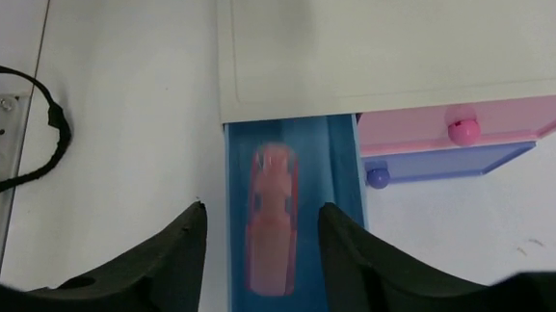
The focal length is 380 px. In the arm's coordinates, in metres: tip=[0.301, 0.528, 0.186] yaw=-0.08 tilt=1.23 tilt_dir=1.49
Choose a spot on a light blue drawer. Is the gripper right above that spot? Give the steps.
Light blue drawer: pixel (343, 174)
Where the gripper would land: (269, 264)
Gap right in the picture ≈ 0.046 m
Gap up in the picture ≈ 0.039 m
Picture right, in the arm's axes = (cos(yaw), sin(yaw)) = (cos(-0.08), sin(-0.08)) = (0.997, -0.080)
Picture up, in the arm's axes = (-sin(yaw), cos(yaw)) = (0.080, 0.997)
Move = gap right × picture right + gap up × picture up = 0.046 × (0.997, -0.080) + 0.039 × (0.080, 0.997) = (0.049, 0.035) m
Target = tip + move = (0.301, 0.528) + (0.049, 0.035) = (0.350, 0.563) m
Distance to move = √(0.049² + 0.035²) = 0.060 m
Lined up (within 0.02 m)? 0.060 ≥ 0.02, so no
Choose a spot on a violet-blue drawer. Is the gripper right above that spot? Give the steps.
Violet-blue drawer: pixel (450, 163)
Where the gripper would land: (269, 264)
Gap right in the picture ≈ 0.149 m
Gap up in the picture ≈ 0.072 m
Picture right, in the arm's axes = (cos(yaw), sin(yaw)) = (cos(-0.08), sin(-0.08)) = (0.997, -0.080)
Picture up, in the arm's axes = (-sin(yaw), cos(yaw)) = (0.080, 0.997)
Move = gap right × picture right + gap up × picture up = 0.149 × (0.997, -0.080) + 0.072 × (0.080, 0.997) = (0.154, 0.060) m
Target = tip + move = (0.301, 0.528) + (0.154, 0.060) = (0.455, 0.588) m
Distance to move = √(0.154² + 0.060²) = 0.165 m
Lined up (within 0.02 m)? 0.165 ≥ 0.02, so no
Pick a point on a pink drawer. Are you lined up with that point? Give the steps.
Pink drawer: pixel (504, 121)
Where the gripper would land: (269, 264)
Gap right in the picture ≈ 0.151 m
Gap up in the picture ≈ 0.072 m
Picture right, in the arm's axes = (cos(yaw), sin(yaw)) = (cos(-0.08), sin(-0.08)) = (0.997, -0.080)
Picture up, in the arm's axes = (-sin(yaw), cos(yaw)) = (0.080, 0.997)
Move = gap right × picture right + gap up × picture up = 0.151 × (0.997, -0.080) + 0.072 × (0.080, 0.997) = (0.156, 0.060) m
Target = tip + move = (0.301, 0.528) + (0.156, 0.060) = (0.457, 0.588) m
Distance to move = √(0.156² + 0.060²) = 0.167 m
Lined up (within 0.02 m)? 0.167 ≥ 0.02, so no
